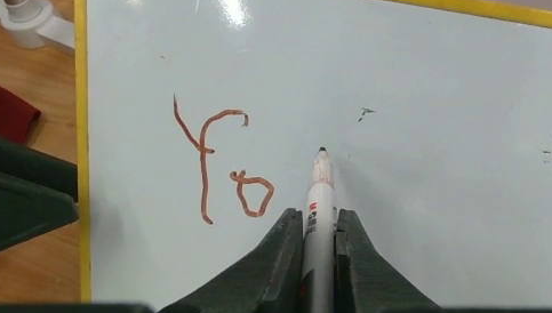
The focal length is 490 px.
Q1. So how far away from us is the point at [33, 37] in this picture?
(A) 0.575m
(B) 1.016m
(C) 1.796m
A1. (A)

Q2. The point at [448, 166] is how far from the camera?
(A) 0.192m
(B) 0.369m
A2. (A)

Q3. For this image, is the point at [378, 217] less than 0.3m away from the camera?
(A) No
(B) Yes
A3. (B)

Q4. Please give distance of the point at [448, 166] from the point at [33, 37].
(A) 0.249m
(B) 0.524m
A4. (B)

